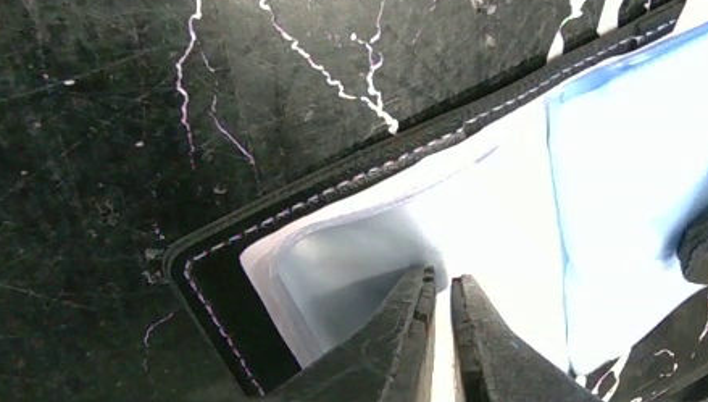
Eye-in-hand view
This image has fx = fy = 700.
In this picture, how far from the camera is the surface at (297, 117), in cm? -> Approx. 11.9 cm.
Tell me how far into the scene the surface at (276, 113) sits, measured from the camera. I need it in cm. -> Approx. 11.6 cm.
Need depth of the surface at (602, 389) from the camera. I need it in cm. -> Approx. 22.1 cm.
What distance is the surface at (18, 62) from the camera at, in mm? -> Approx. 97 mm.
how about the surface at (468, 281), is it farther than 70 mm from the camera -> Yes.
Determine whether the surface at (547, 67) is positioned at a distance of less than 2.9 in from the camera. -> No.
